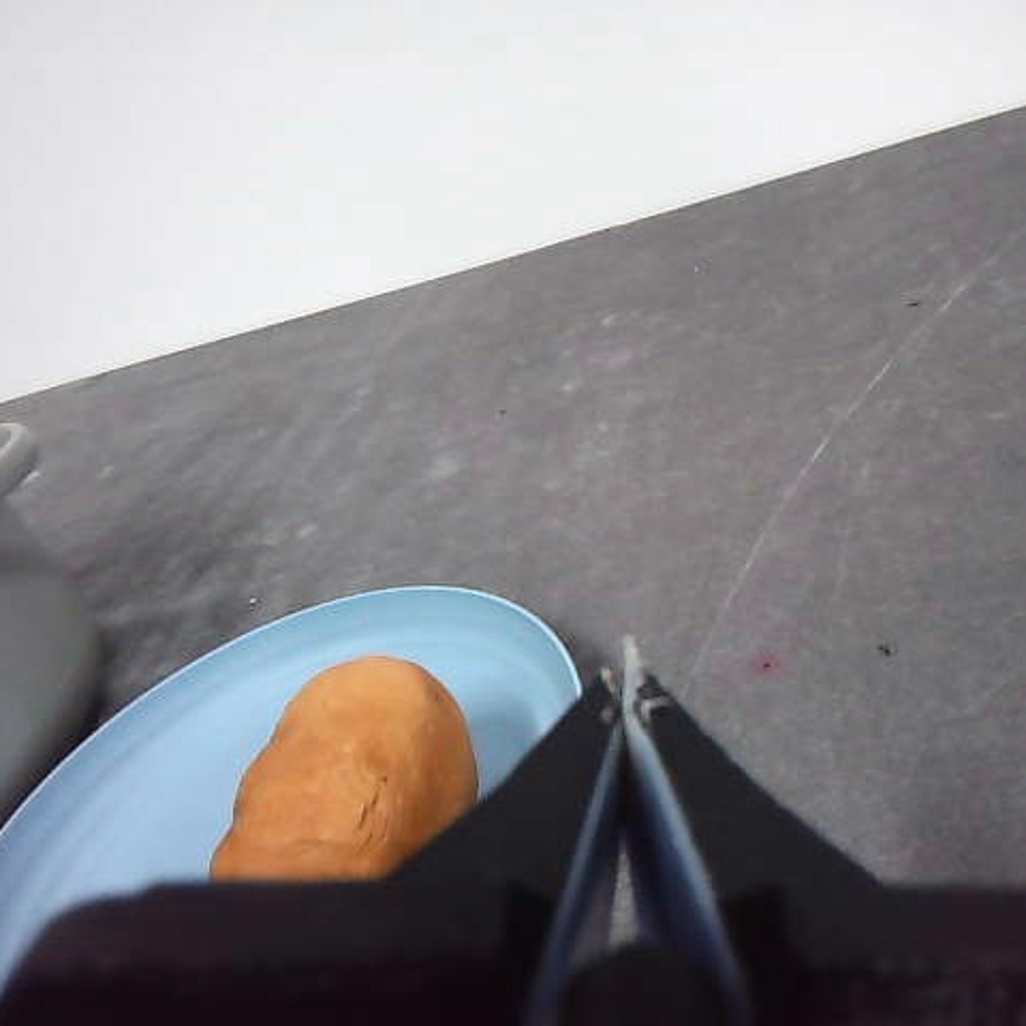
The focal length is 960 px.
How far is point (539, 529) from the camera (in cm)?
42.1
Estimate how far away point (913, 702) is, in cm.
28.1
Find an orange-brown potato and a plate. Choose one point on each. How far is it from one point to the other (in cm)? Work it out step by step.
Orange-brown potato: pixel (364, 770), depth: about 24.3 cm
Plate: pixel (131, 811), depth: about 33.1 cm
Gap in the image plane: about 11.0 cm
Depth gap = 33.1 - 24.3 = 8.8 cm
Distance = sqrt(gap in the image plane^2 + depth gap^2) = sqrt(11.0^2 + 8.8^2) = 14.1 cm
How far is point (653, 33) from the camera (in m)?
0.693
